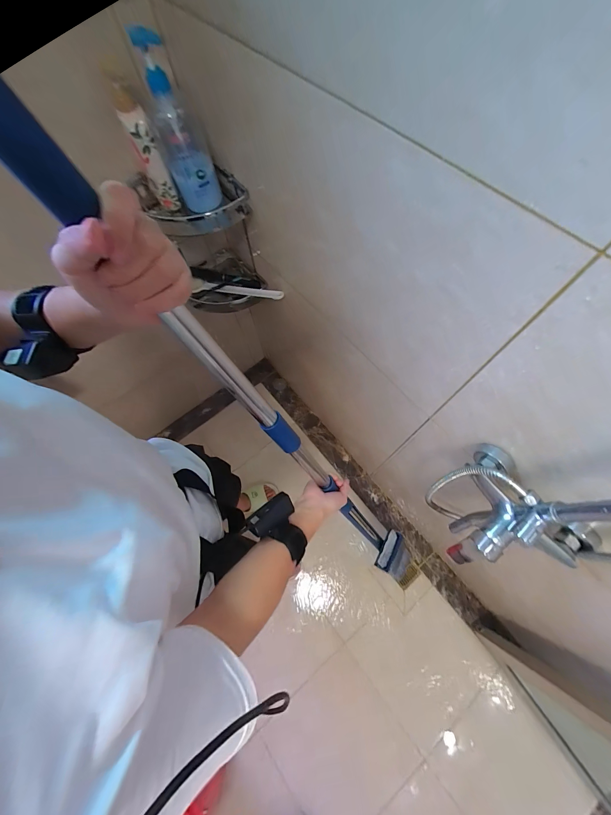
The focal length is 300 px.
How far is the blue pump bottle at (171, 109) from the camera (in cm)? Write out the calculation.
Edge pixels: (131, 25), (211, 212)
True size ~ 36.2 cm
Apparent size = sqrt((211 - 131)**2 + (212 - 25)**2) = 203 px
Depth = focal length * true size / apparent size = 300 * 36.2 / 203 = 53.5 cm
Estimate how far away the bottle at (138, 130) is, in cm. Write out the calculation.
Edge pixels: (109, 67), (177, 211)
True size ~ 28.7 cm
Apparent size = sqrt((177 - 109)**2 + (211 - 67)**2) = 159 px
Depth = focal length * true size / apparent size = 300 * 28.7 / 159 = 54.2 cm
